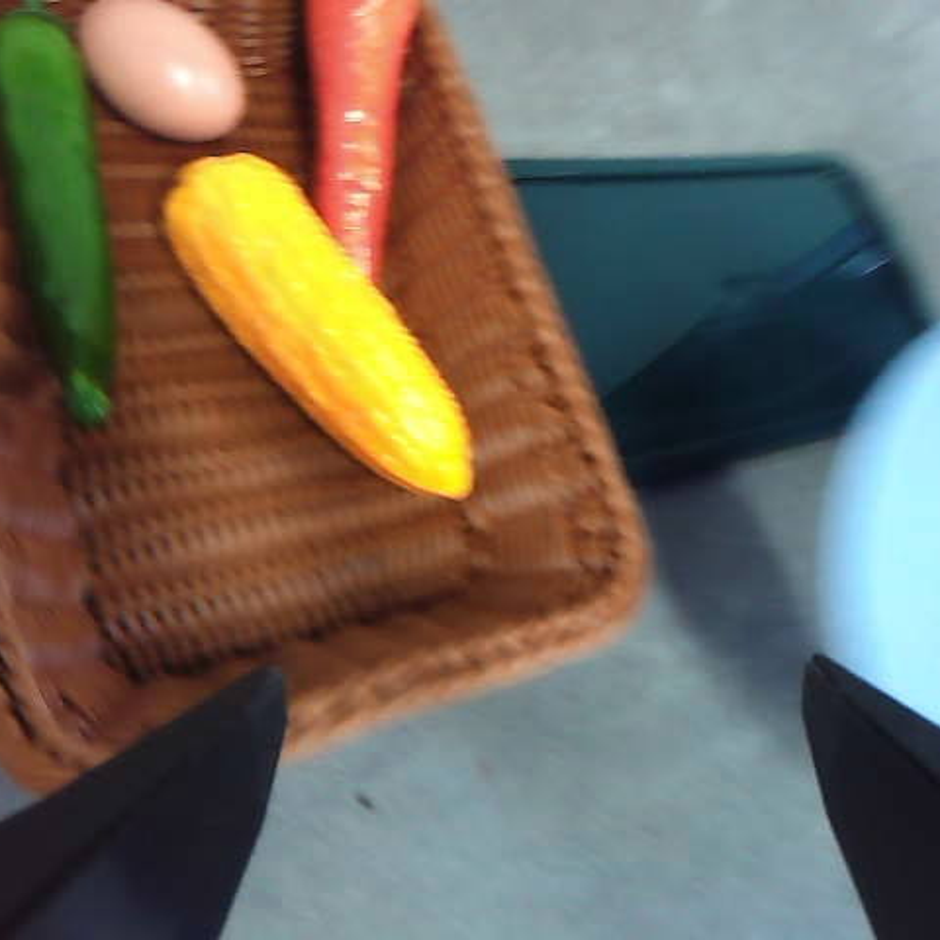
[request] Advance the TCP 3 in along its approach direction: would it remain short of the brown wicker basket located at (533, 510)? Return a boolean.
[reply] true
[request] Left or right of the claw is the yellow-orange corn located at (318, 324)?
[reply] Left, that's it.
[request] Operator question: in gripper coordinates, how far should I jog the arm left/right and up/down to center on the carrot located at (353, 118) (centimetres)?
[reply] Aligning the claw with the carrot located at (353, 118) in the gripper's frame takes 7.3 cm to the left and 7.8 cm up.
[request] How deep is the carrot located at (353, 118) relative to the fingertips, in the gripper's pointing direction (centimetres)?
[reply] Looks like 25.3 cm.
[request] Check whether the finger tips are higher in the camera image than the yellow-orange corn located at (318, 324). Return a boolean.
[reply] False.
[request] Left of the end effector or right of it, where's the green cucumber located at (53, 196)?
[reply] Pretty sure it's left.
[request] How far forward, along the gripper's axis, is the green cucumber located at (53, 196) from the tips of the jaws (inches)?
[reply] 7.7 in or so.
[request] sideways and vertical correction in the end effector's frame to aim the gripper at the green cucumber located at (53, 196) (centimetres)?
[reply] The alignment correction needed for the green cucumber located at (53, 196) in gripper coordinates is 16.0 cm to the left and 5.3 cm up.
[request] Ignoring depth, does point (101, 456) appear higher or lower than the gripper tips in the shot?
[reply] Point (101, 456) is higher in the shot.
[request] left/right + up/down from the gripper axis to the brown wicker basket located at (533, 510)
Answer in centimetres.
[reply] Move the gripper 0.6 cm to the left and 5.5 cm down.
